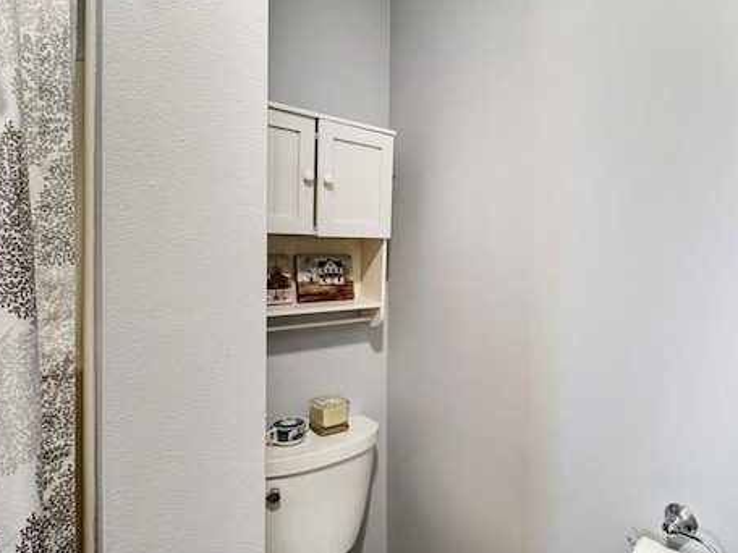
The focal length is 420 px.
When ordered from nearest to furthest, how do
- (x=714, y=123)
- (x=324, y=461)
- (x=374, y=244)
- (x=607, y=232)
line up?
(x=714, y=123), (x=607, y=232), (x=324, y=461), (x=374, y=244)

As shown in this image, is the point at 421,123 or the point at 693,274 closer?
the point at 693,274

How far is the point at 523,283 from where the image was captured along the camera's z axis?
1.07 metres

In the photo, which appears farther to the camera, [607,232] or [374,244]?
[374,244]

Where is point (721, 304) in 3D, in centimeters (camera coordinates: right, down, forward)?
(66, 5, 70)

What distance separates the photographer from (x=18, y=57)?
58cm

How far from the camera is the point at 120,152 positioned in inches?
25.4

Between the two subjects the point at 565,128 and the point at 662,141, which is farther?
the point at 565,128

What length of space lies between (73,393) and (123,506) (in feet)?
0.60

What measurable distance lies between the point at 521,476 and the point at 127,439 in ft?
2.99

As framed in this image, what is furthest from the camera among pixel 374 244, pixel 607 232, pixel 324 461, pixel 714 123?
pixel 374 244

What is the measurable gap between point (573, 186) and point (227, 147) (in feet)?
2.48

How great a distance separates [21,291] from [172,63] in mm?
383

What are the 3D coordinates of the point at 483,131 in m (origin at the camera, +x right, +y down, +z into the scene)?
(0.34, -0.42, 1.17)

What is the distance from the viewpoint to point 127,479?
0.66m

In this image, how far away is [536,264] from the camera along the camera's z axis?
3.38ft

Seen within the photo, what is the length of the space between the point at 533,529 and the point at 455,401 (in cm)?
39

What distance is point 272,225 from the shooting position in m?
1.17

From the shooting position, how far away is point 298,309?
1289 mm

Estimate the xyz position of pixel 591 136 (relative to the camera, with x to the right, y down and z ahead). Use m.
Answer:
(0.52, -0.32, 0.90)

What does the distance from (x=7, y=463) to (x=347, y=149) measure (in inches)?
39.9

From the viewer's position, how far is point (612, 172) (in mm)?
863

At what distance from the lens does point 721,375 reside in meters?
0.71
